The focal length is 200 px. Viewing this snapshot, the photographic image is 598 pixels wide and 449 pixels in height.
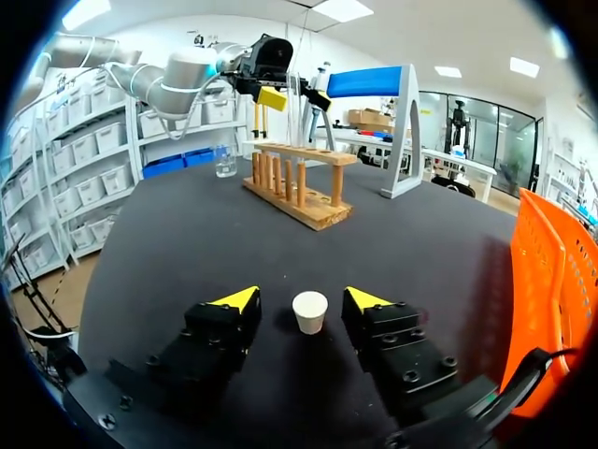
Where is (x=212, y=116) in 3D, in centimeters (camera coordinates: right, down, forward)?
(-83.9, -95.0, 151.4)

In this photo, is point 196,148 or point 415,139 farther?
point 196,148

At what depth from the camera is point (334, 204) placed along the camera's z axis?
0.264 meters

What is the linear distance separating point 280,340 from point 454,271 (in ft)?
0.559

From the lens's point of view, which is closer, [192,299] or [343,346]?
[343,346]

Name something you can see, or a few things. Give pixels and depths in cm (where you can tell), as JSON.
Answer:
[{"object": "small white stopper", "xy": [308, 312], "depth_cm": 10.7}, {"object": "small glass beaker", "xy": [225, 162]}]

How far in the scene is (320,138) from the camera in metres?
2.510

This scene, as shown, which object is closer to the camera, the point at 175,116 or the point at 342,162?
the point at 342,162

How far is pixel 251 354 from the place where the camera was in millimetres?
98

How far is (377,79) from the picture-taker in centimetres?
31.8

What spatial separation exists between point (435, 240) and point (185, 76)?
1.688ft

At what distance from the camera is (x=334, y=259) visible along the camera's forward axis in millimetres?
184

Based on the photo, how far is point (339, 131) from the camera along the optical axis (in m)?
2.269

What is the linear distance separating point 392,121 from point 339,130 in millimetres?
2805

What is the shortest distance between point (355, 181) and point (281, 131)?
251.2cm

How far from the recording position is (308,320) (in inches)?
4.16

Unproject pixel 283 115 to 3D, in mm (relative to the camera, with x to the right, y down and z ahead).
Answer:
(-277, -1468, 2524)

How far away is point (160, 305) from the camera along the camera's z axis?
12.3 centimetres
